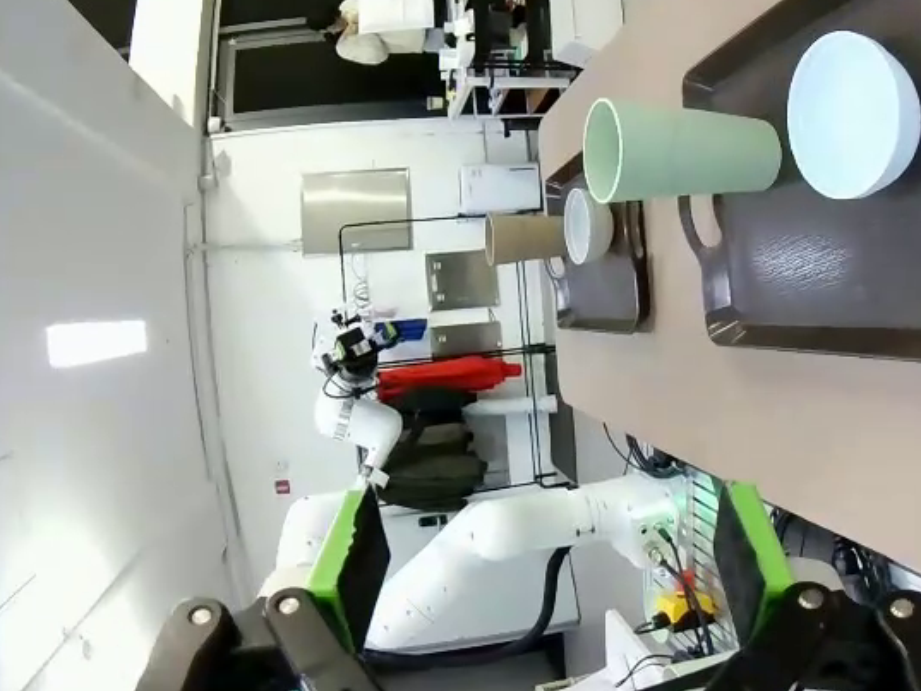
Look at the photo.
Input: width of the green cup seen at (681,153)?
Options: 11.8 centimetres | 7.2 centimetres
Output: 7.2 centimetres
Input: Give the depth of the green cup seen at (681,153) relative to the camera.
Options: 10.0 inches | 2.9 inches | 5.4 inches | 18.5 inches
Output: 18.5 inches
